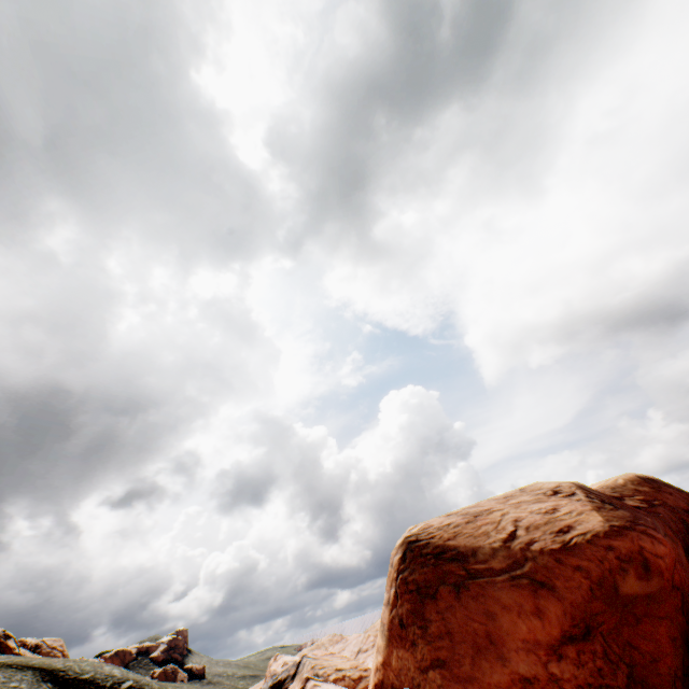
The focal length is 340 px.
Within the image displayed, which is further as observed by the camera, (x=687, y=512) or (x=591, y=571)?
(x=687, y=512)

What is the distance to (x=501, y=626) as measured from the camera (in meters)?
10.1

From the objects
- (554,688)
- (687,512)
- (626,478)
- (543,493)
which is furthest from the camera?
(626,478)

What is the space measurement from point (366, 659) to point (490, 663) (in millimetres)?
18952

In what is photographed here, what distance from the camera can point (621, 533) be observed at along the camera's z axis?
439 inches

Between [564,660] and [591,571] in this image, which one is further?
[591,571]

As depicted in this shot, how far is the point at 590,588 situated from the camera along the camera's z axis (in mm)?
10312

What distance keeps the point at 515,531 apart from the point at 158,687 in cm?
4945

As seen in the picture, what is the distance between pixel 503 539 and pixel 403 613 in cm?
439

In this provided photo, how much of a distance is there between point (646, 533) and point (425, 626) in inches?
318

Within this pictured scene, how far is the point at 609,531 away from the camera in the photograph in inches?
449

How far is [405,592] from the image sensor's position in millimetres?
12281

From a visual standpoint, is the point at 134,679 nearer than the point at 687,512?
No

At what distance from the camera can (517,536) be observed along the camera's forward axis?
12.4 metres

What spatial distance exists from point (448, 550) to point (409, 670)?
3.81 meters

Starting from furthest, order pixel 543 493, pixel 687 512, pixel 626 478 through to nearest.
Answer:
pixel 626 478 > pixel 687 512 > pixel 543 493

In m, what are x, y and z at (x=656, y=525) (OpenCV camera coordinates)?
(12.57, 7.31, 13.89)

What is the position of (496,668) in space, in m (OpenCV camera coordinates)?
(4.27, 9.08, 9.66)

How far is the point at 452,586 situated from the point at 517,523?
11.9ft

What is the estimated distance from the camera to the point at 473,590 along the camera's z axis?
1103 centimetres

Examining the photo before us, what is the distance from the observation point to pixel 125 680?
38.8 metres

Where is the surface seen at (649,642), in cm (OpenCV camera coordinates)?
(894, 871, 1009)

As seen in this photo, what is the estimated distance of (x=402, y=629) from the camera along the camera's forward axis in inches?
473
